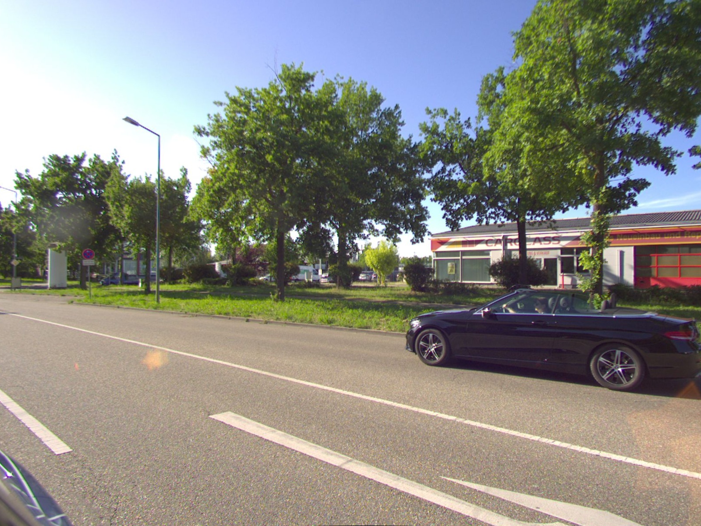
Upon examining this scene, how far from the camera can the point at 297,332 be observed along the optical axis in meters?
13.0

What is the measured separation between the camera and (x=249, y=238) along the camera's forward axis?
21.2 metres

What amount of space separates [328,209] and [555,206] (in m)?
8.60

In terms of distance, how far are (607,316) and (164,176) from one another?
2575 cm

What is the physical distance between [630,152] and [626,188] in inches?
368

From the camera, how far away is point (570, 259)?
35.8m

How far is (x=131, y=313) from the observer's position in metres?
20.4

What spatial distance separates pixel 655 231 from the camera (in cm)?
2582

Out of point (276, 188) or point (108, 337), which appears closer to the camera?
point (108, 337)

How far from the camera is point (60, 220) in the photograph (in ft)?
103

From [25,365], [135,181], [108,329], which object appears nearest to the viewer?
[25,365]

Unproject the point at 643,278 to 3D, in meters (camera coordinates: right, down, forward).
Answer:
(18.20, 0.96, 26.43)

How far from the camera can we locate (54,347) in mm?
9631

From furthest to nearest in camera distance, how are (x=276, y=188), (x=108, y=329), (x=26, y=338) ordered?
(x=276, y=188) > (x=108, y=329) > (x=26, y=338)

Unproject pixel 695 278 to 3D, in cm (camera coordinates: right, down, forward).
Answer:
(2016, 86, 2473)

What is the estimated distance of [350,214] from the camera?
17249mm

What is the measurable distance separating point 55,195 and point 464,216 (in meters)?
27.7

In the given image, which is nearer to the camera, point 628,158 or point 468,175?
point 628,158

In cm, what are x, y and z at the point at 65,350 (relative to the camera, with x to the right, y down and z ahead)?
(-584, 176, 924)

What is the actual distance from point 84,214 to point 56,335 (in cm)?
2615

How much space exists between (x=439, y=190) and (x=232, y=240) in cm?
953

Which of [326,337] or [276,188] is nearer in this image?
[326,337]

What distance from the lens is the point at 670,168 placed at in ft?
33.5
